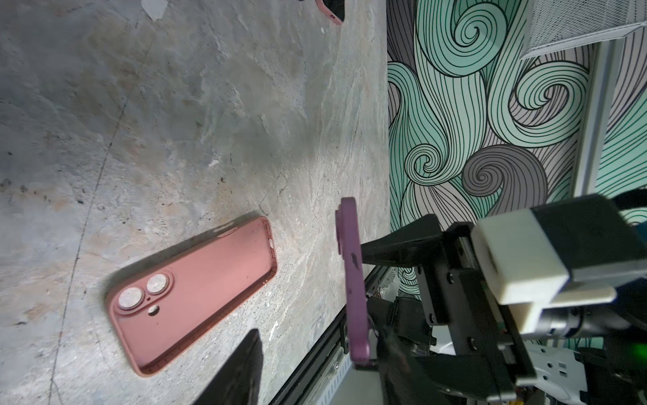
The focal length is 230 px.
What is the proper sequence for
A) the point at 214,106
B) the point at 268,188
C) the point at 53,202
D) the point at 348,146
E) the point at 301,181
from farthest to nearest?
1. the point at 348,146
2. the point at 301,181
3. the point at 268,188
4. the point at 214,106
5. the point at 53,202

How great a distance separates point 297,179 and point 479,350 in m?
0.249

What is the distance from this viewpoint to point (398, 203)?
737mm

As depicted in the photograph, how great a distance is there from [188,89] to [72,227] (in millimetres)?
125

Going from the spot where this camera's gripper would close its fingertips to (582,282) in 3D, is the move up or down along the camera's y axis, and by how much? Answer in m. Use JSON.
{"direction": "up", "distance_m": 0.025}

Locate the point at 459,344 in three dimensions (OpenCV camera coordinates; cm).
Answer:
(9.7, 8.8, 15.7)

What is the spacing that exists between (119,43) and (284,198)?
7.58 inches

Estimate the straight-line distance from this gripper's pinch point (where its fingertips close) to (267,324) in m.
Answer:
0.216

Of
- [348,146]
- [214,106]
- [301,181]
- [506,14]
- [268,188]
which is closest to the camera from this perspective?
[214,106]

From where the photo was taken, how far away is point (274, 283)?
0.289m

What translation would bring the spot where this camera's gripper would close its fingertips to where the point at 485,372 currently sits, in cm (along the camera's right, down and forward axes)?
(9.7, 3.7, 3.6)

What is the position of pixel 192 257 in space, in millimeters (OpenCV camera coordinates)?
(-110, 40, 198)

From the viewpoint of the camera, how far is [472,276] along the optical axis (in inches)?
6.18

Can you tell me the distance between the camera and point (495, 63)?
537mm

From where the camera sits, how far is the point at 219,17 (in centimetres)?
21.2

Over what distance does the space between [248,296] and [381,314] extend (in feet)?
1.087

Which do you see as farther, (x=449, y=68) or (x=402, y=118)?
(x=402, y=118)

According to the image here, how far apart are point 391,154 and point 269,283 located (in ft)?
1.887

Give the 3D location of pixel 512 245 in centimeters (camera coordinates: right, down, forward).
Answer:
(8.5, 1.5, 10.0)

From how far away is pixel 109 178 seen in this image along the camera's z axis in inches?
6.04

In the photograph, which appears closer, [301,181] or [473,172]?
[301,181]

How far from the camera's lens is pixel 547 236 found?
9.4 centimetres

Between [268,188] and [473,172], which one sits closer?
[268,188]

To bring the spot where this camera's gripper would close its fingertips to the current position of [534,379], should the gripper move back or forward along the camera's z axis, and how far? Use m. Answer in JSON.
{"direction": "forward", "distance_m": 0.034}

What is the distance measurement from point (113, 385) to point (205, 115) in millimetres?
206

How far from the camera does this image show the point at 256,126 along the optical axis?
0.253 meters

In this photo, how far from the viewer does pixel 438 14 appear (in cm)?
57.2
